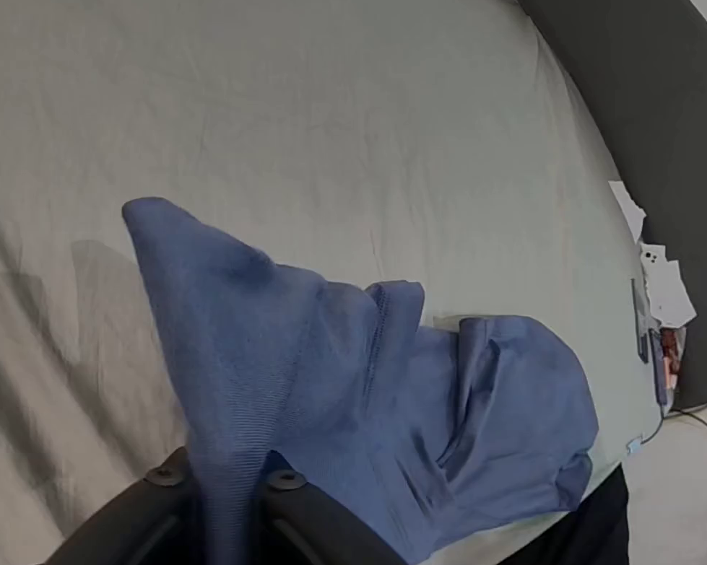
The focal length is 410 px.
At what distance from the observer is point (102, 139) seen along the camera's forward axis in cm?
21.6

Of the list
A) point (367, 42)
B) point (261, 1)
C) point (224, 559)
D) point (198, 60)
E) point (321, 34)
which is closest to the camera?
point (224, 559)

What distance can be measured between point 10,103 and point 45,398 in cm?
19.2

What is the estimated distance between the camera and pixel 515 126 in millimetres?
614

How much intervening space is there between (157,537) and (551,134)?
0.851 m

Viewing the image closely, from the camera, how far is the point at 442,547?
0.926 ft

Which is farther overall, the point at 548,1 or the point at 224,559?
the point at 548,1

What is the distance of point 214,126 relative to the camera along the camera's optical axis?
0.271m

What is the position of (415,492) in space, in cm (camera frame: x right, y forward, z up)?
(4.8, 25.2, -13.7)

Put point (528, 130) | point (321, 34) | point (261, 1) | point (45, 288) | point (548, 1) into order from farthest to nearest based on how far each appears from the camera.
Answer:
point (548, 1) > point (528, 130) > point (321, 34) > point (261, 1) > point (45, 288)

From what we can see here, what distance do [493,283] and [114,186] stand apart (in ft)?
1.182

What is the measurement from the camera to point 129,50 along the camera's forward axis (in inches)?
9.70

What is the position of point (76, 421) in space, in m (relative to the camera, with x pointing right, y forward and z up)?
(-0.136, 0.168, -0.074)

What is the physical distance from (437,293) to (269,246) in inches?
6.38

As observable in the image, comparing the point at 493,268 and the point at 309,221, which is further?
the point at 493,268

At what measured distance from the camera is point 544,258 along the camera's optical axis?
1.698ft

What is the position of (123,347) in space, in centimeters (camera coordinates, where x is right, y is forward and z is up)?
(-12.1, 19.4, -3.7)

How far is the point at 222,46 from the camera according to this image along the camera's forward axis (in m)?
0.303

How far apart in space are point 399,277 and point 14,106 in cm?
31.1

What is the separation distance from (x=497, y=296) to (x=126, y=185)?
1.173 ft

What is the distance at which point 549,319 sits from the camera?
1.575 ft

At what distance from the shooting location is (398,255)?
343mm

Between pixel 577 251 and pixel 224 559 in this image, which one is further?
pixel 577 251
